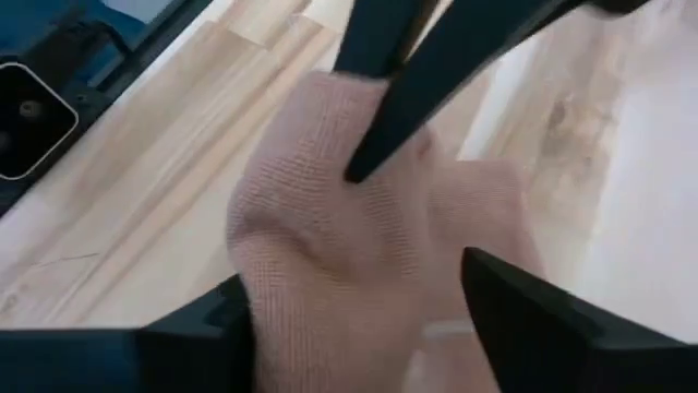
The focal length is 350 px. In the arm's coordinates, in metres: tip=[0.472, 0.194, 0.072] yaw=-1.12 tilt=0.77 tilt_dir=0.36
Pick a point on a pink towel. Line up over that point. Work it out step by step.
Pink towel: pixel (323, 247)
Going straight down, the gripper lands at: (359, 292)
Offset right in the picture: about -0.020 m
Offset up in the picture: about -0.005 m (as if seen from straight overhead; perspective puts the point's pixel above the landing spot)
Picture right, in the arm's axes = (cos(yaw), sin(yaw)) = (cos(-1.12), sin(-1.12)) = (0.436, -0.900)
Picture up, in the arm's axes = (-sin(yaw), cos(yaw)) = (0.900, 0.436)
Move = offset right * picture right + offset up * picture up = -0.020 * (0.436, -0.900) + (-0.005) * (0.900, 0.436) = (-0.013, 0.016) m
New position = tip + move = (0.472, 0.194) + (-0.013, 0.016) = (0.459, 0.210) m
Length of the move = sqrt((-0.013)^2 + 0.016^2) = 0.021 m
Lined up already (within 0.02 m)? 0.021 >= 0.02, so no
